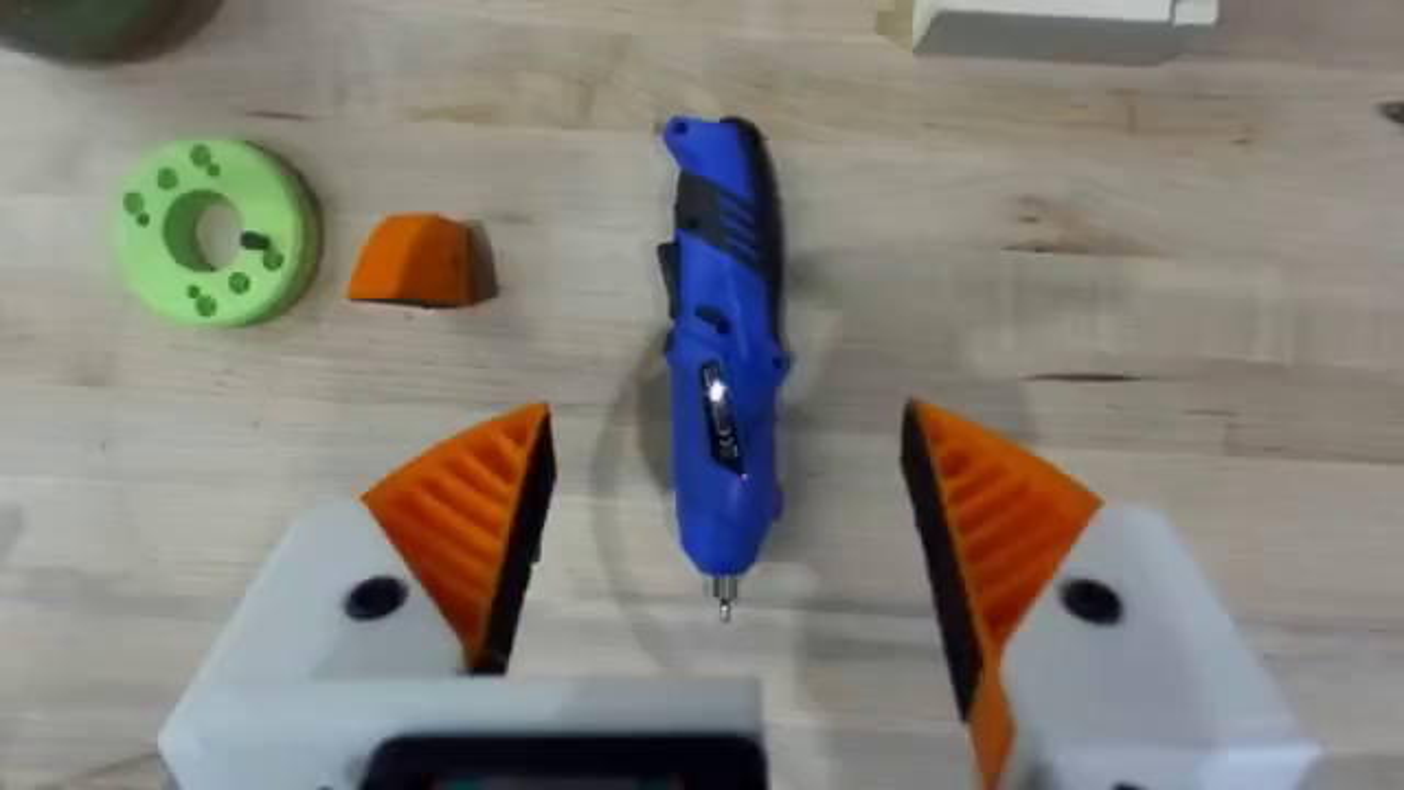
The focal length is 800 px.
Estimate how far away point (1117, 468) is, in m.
0.39
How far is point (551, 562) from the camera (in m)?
0.39
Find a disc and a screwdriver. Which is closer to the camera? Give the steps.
Disc: at (213, 231), depth: about 38.8 cm
Screwdriver: at (720, 360), depth: about 34.5 cm
Depths: 34.5 < 38.8
Answer: screwdriver
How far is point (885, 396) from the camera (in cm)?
38.5
